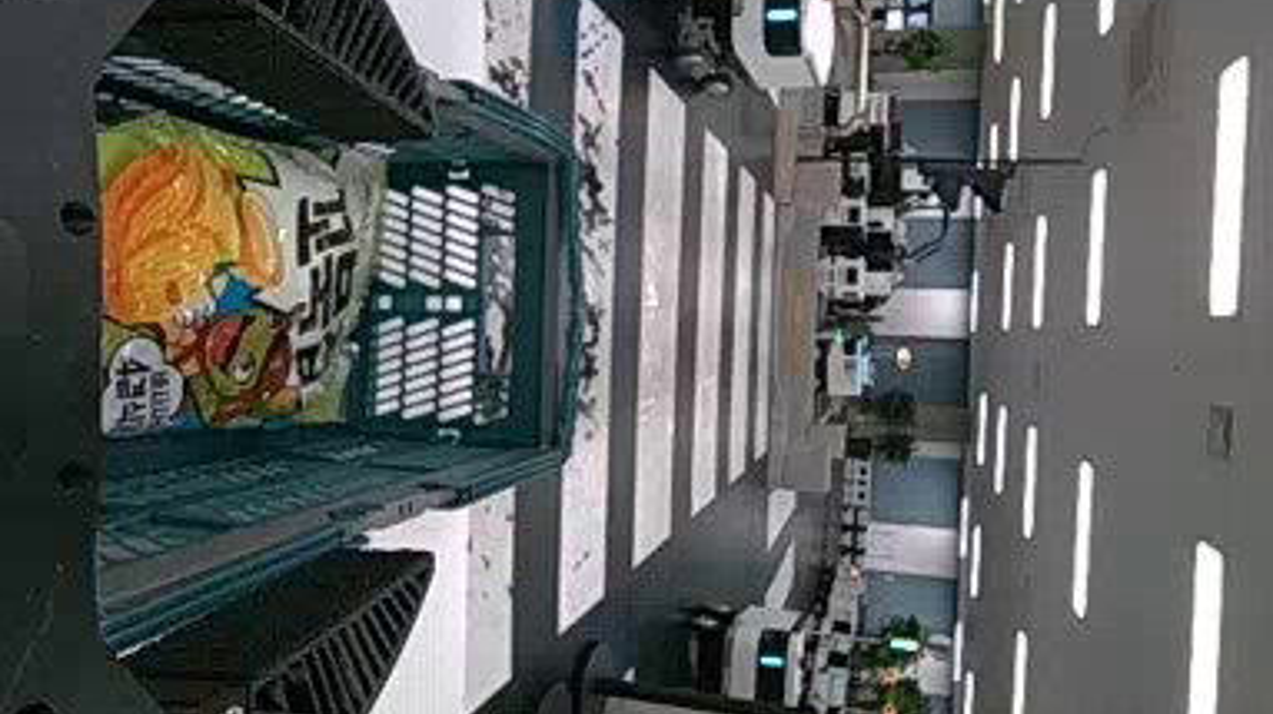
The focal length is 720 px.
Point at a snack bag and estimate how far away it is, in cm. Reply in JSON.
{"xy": [237, 220], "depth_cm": 32.8}
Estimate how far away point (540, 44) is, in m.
2.213
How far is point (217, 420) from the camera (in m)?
0.351
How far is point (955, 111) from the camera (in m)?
12.700
